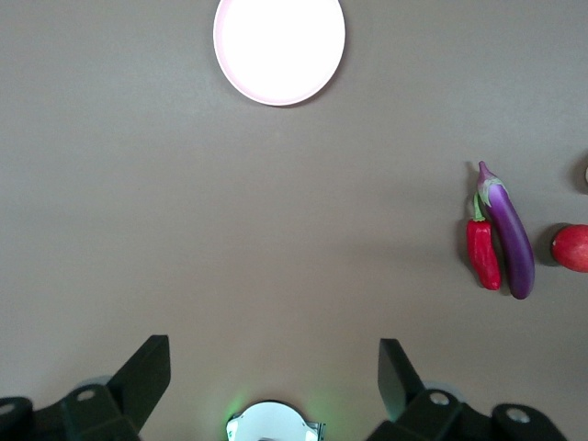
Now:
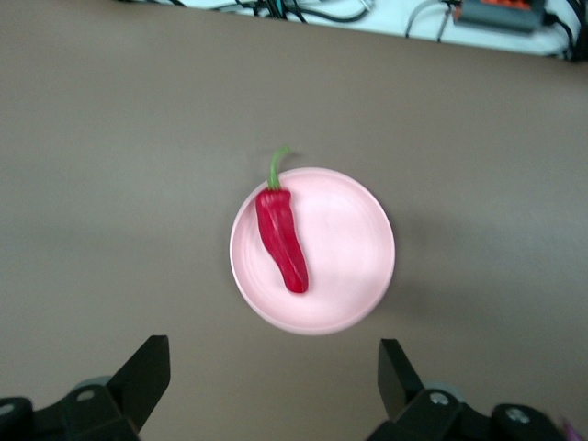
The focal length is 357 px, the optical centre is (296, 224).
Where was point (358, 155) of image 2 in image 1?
out of view
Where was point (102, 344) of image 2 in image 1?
[123, 138]
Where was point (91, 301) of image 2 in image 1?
[109, 103]
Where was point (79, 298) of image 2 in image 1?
[99, 101]
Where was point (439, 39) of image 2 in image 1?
out of view
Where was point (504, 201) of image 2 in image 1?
out of view
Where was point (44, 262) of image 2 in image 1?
[66, 73]
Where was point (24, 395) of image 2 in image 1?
[70, 184]
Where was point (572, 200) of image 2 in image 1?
out of view
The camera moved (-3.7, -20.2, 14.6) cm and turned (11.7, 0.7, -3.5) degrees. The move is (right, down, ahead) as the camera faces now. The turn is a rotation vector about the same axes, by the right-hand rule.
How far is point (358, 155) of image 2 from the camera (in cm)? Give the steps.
Match in image 1: out of view, so can't triangulate
Depth ≈ 44.6 cm
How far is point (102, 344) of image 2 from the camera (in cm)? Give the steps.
Match in image 1: (123, 138)
Lens distortion: small
With the camera's turn undone = (123, 138) rotated by (-11.7, -0.7, 3.5) degrees = (126, 202)
Shift in y = 202 − 344 = -142 px
Pixels from centre = 202 − 224 = -22 px
Depth = (focal length × move down − pixels from centre × move ahead) ÷ shift = (357 × (-20.2) − (-22) × 14.6) ÷ (-142) = (-7211.4 − (-321.2)) ÷ (-142) = -6890.2 ÷ (-142) = 48.5 cm
